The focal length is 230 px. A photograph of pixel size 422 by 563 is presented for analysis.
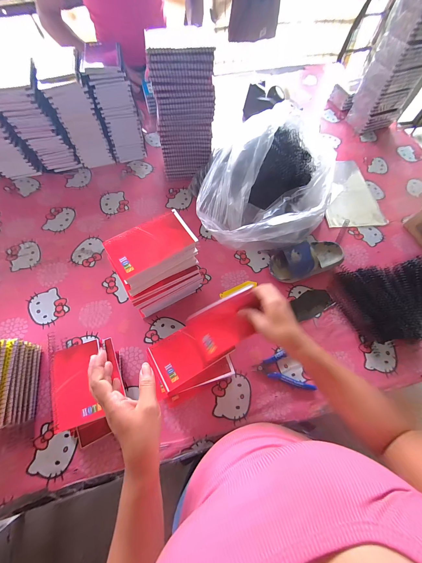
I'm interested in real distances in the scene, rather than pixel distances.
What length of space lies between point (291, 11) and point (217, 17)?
1.604 feet

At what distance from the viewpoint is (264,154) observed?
48.6 cm

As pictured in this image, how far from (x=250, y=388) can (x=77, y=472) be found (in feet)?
1.059

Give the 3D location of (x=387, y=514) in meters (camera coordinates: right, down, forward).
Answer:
(0.126, 0.166, 0.163)

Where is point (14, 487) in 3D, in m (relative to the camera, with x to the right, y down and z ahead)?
(-0.315, 0.331, 0.368)

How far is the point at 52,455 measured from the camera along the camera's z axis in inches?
15.27

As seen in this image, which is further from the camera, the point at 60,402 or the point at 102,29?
the point at 102,29

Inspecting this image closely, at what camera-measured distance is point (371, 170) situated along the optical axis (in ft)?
2.474

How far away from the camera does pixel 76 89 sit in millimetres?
530

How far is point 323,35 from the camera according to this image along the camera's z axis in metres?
1.493

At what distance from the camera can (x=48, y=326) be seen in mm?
483

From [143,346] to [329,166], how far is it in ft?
1.842

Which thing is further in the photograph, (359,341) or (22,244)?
(22,244)

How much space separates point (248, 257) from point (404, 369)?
397mm

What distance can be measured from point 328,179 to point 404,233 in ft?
0.997

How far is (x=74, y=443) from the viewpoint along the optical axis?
39.8 cm

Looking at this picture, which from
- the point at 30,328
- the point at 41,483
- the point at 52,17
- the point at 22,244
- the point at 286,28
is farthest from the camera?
the point at 286,28

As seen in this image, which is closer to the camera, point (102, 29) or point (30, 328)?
point (30, 328)

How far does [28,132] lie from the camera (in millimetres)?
584

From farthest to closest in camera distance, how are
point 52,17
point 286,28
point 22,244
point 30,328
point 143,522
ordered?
point 286,28, point 52,17, point 22,244, point 30,328, point 143,522

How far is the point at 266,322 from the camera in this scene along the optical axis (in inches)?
14.67

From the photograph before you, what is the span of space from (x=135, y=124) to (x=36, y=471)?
79.5 centimetres

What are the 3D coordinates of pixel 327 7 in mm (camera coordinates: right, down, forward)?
(711, -1668, 1396)
